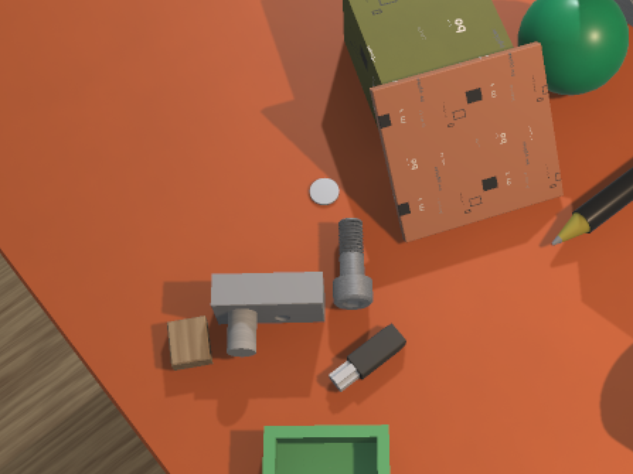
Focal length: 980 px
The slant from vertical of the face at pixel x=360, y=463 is 90 deg.
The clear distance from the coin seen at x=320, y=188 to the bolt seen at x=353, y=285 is 2.1 cm.
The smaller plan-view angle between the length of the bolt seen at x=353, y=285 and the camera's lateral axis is 89 deg.
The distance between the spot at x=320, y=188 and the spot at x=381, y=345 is 11.9 cm.
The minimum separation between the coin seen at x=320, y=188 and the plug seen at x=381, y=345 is 9.5 cm.
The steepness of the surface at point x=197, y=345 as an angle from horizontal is 0 deg.
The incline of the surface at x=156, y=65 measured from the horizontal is 0 deg.
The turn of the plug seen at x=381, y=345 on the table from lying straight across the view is 38 deg.
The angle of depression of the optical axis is 66 deg.
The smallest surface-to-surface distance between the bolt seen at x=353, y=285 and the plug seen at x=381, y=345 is 1.7 cm.
